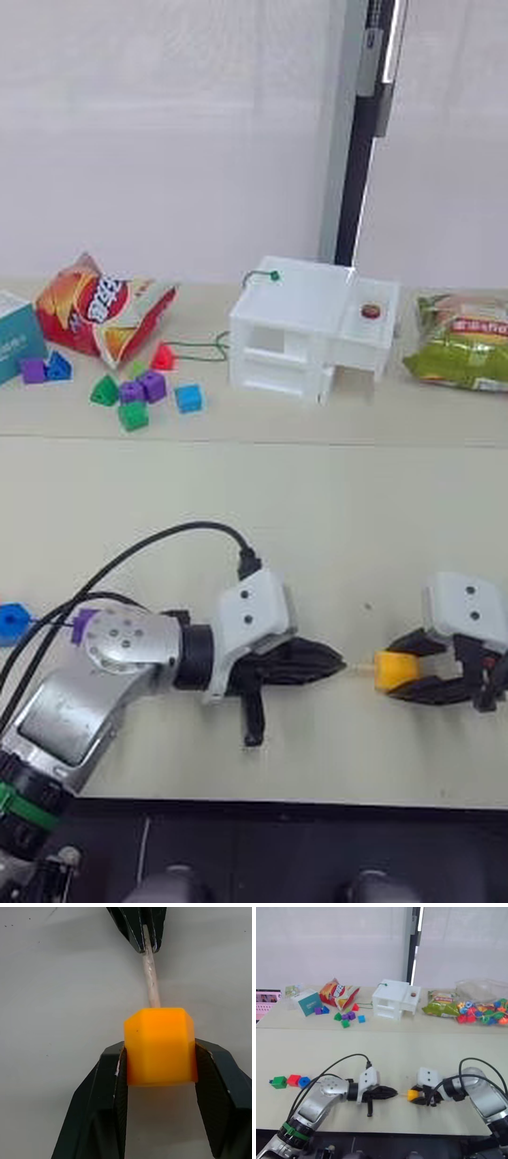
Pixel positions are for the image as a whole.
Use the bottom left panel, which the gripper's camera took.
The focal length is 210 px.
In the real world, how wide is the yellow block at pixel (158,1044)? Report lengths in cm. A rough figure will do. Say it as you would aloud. Three centimetres
